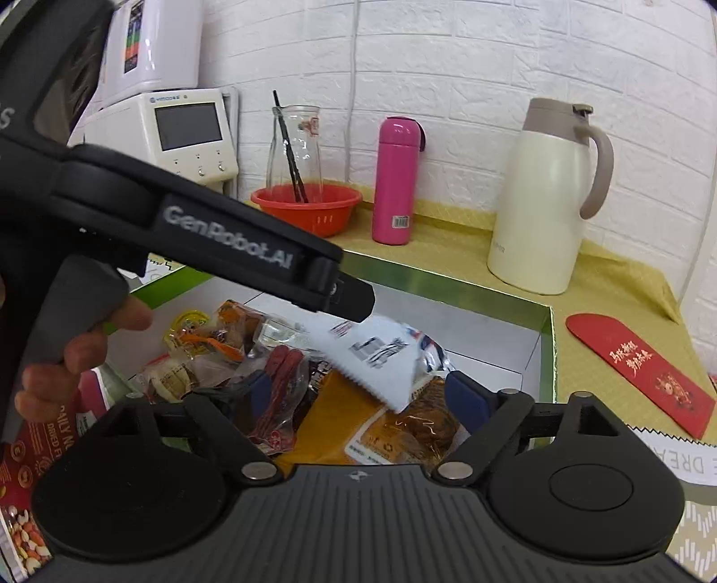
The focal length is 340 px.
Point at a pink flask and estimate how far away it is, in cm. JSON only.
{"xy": [402, 138], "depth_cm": 44.8}
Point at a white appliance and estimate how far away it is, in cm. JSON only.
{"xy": [180, 132], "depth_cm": 54.9}
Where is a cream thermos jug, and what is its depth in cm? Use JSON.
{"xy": [546, 203], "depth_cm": 36.0}
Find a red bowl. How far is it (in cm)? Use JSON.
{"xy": [325, 219], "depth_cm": 49.5}
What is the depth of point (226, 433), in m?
0.068
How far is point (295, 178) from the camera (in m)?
0.512
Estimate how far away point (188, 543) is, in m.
0.035
